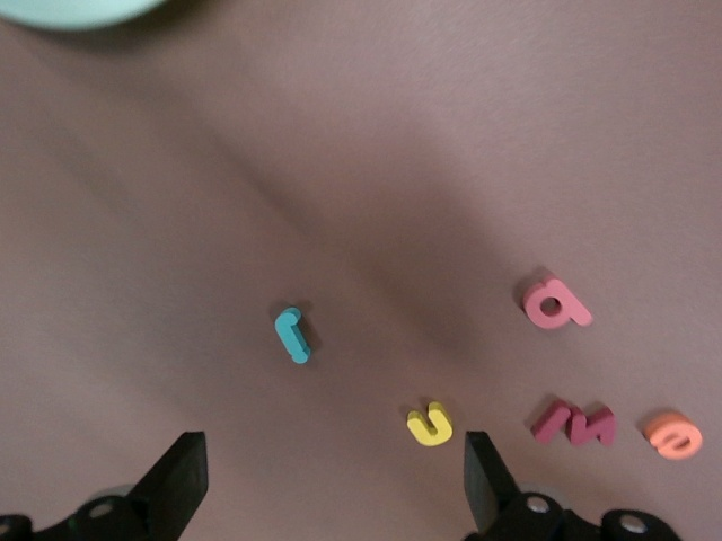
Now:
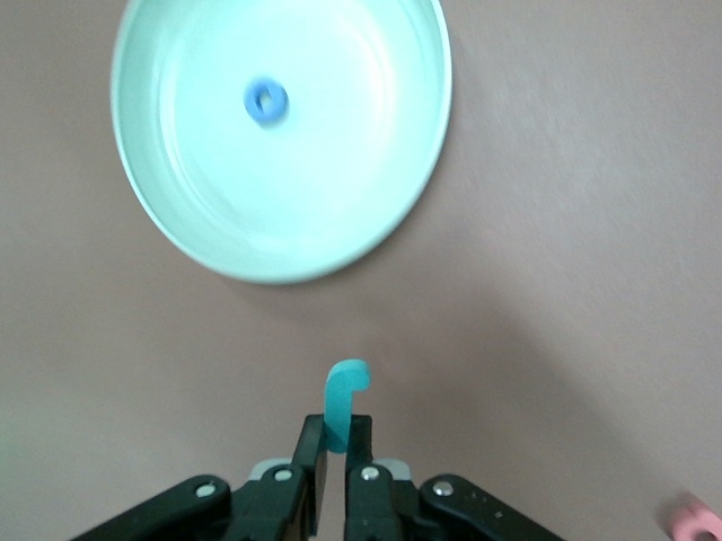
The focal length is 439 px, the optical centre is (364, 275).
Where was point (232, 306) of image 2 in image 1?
[51, 92]
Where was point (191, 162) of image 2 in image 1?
out of view
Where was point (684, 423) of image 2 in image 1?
[542, 199]
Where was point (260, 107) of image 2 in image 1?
out of view
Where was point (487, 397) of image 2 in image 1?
[353, 185]
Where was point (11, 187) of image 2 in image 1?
out of view
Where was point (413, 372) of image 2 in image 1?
[273, 162]
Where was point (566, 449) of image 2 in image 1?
[432, 235]
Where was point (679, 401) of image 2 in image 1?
[540, 177]
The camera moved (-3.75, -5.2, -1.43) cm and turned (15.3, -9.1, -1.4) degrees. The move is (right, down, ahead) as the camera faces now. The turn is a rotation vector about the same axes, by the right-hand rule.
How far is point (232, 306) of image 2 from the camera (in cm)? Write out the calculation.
Match in image 1: (51, 92)
Lens distortion: small
Without the rotation = (51, 92) rotated by (-15.3, 9.1, 1.4) degrees = (165, 223)
Disparity in y = 223 − 306 = -83 px
Pixels from centre = 223 − 275 = -52 px
Depth = (focal length × move down − pixels from centre × move ahead) ÷ disparity = (439 × (-5.2) − (-52) × (-1.43)) ÷ (-83) = (-2282.8 − 74.36) ÷ (-83) = -2357.16 ÷ (-83) = 28.4 cm
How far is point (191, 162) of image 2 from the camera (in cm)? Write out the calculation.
Match in image 1: out of view, so can't triangulate
Depth ≈ 26.7 cm
